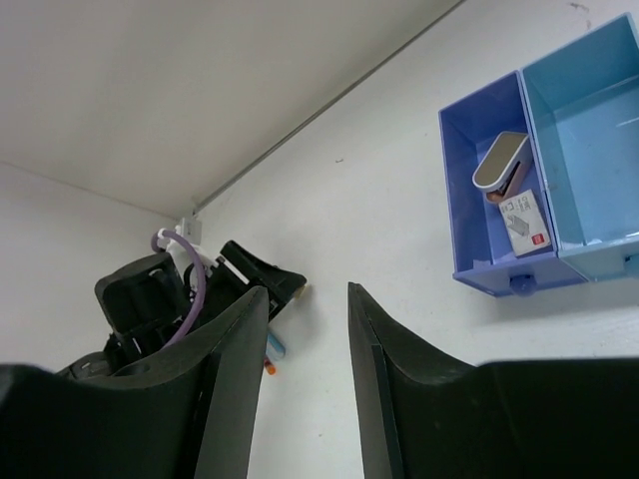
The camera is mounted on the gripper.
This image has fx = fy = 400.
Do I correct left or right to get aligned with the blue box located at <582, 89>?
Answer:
right
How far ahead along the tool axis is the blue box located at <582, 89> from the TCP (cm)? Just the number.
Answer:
22.9
